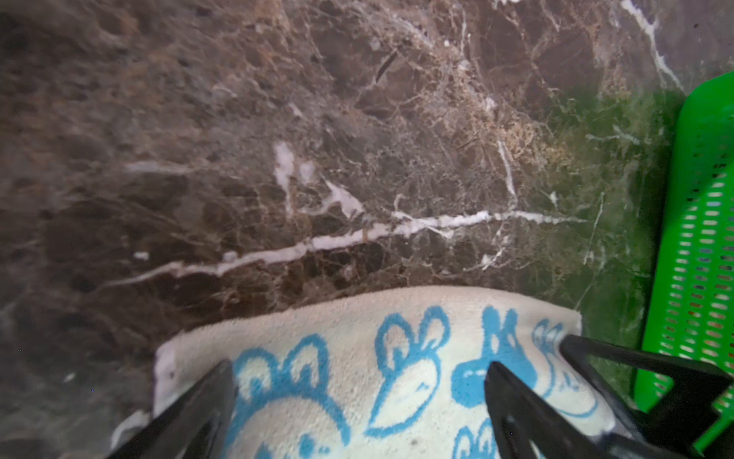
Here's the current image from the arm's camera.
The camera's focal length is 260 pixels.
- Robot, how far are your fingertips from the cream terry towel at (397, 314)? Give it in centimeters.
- My estimate: 4.0 cm.
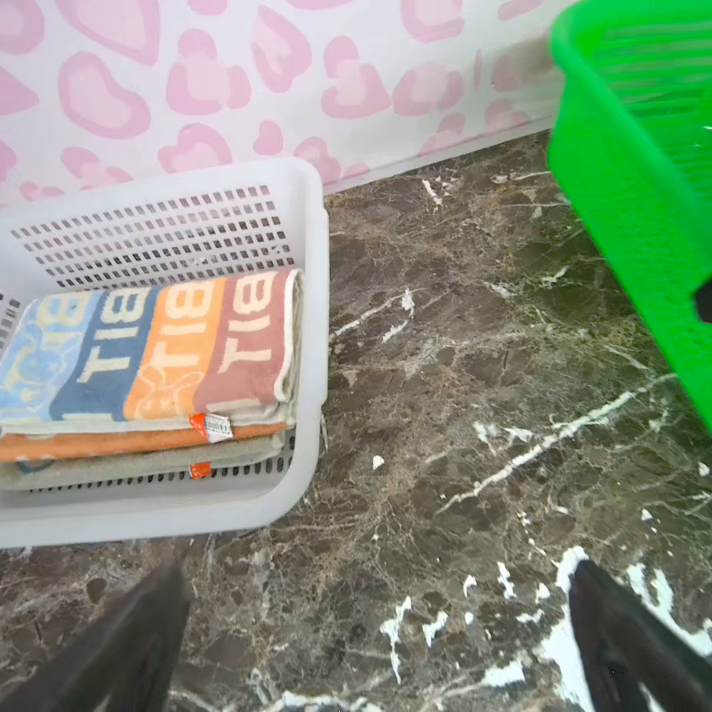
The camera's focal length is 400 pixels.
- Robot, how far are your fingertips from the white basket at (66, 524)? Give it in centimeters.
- My estimate: 22.0 cm.
